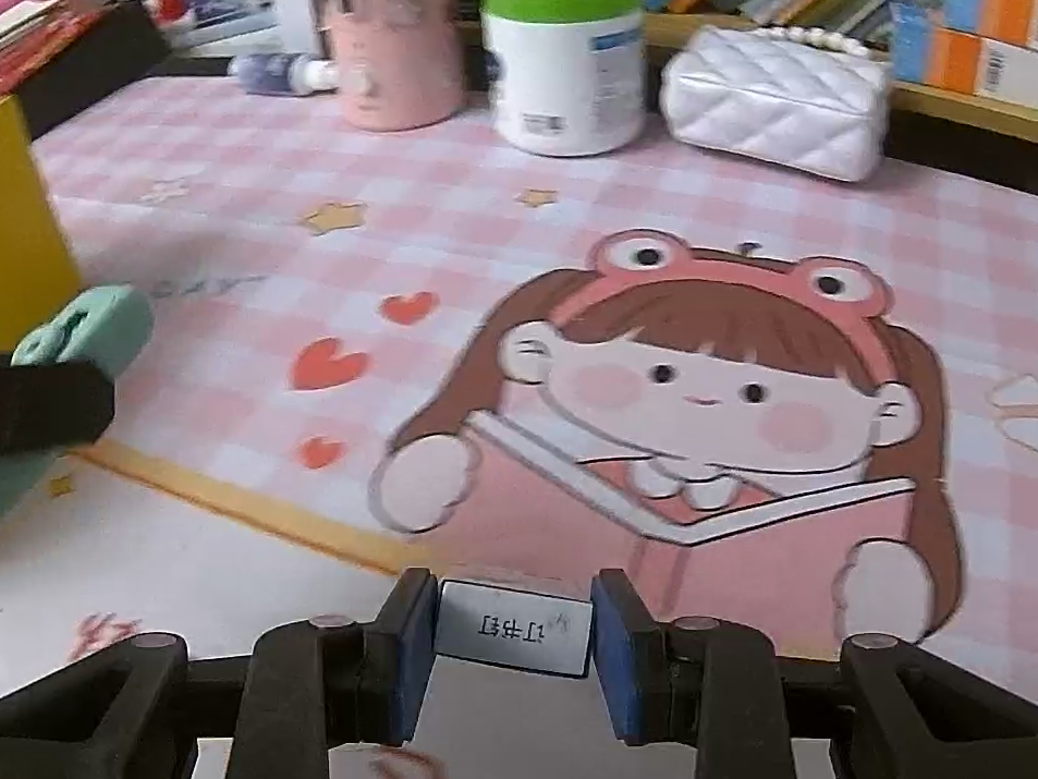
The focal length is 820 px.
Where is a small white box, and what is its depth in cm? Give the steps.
Location: (514, 629)
Edges: (505, 667), (518, 588)
Span in the image = √((518 − 505)² + (667 − 588)²) = 80 px
Physical span ≈ 1.3 cm
Distance = focal length × physical span ÷ span in the image = 820 × 1.3 ÷ 80 = 13.3 cm
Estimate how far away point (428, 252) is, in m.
0.40
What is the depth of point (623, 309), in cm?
35.6
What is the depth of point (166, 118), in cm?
59.5
